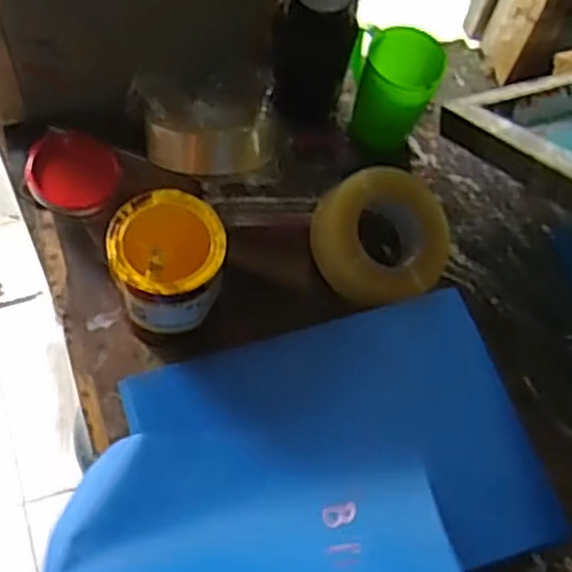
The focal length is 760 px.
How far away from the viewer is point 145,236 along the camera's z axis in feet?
2.390

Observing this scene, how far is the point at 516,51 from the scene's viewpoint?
118.0 cm

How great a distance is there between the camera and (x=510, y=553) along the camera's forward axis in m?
0.730

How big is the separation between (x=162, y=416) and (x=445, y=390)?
27.7 centimetres

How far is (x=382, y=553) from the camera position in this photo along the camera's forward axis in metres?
0.654

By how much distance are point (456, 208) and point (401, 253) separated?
107 mm

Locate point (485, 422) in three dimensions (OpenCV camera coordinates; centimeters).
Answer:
(19.2, 13.2, 74.3)

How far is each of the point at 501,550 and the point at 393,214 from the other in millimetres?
356

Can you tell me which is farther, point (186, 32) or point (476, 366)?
point (186, 32)

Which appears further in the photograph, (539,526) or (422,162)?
(422,162)

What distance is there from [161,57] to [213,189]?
161mm

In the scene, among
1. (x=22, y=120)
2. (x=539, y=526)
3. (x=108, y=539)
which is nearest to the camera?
(x=108, y=539)

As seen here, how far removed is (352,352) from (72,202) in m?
0.352

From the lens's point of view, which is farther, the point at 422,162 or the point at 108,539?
the point at 422,162

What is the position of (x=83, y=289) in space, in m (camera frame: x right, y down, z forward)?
(-0.226, 0.004, 0.839)

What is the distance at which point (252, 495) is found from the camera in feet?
2.268

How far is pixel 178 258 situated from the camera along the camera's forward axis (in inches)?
28.45

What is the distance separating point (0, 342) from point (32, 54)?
30.10 inches

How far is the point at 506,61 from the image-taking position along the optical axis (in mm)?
1208

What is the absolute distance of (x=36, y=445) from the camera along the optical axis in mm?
1360

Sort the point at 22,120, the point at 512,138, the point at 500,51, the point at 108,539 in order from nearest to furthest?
the point at 108,539, the point at 512,138, the point at 22,120, the point at 500,51

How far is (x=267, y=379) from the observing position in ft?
2.480

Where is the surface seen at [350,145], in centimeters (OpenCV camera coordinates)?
(7.8, -17.3, 96.1)
